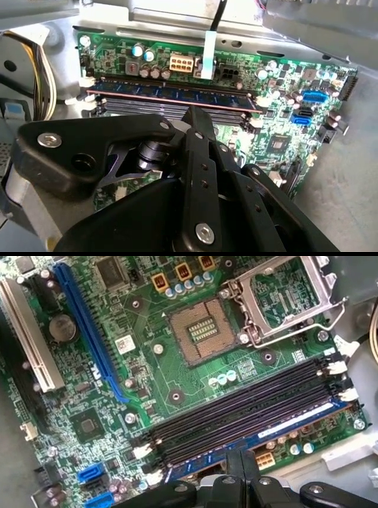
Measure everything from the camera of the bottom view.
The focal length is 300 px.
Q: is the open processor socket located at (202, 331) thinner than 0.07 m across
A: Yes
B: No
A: A
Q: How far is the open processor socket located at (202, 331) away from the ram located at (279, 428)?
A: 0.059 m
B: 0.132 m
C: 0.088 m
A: C
